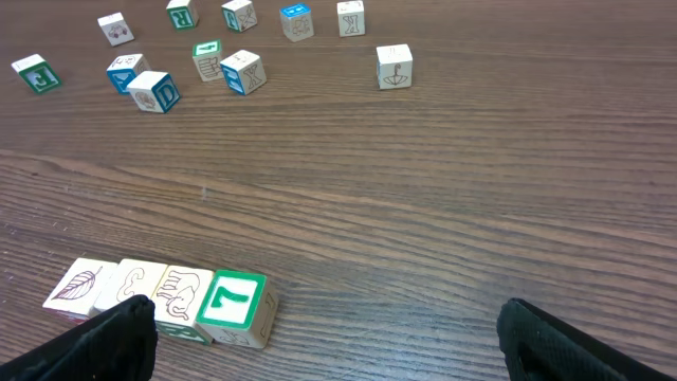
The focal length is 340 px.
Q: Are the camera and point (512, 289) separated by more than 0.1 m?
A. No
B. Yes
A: B.
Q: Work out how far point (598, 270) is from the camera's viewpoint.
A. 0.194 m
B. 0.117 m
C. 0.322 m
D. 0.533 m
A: A.
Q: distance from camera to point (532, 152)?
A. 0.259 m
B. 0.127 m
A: A.
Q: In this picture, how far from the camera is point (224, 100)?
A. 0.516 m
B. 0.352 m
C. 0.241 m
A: B.
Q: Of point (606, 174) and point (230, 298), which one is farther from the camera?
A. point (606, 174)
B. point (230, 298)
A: A.
